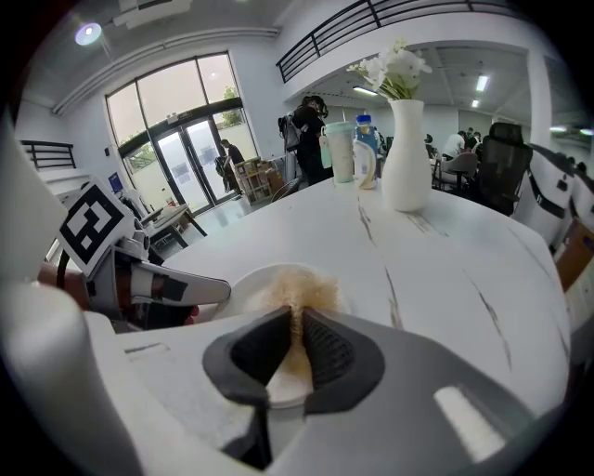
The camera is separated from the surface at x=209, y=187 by 338 cm.
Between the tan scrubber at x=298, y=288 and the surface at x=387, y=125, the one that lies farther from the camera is the surface at x=387, y=125.
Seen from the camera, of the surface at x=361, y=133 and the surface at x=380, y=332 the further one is the surface at x=361, y=133.
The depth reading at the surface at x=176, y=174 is 281 cm.
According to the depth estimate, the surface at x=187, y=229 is 297 cm from the camera.
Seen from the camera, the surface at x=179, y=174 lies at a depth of 285 cm.
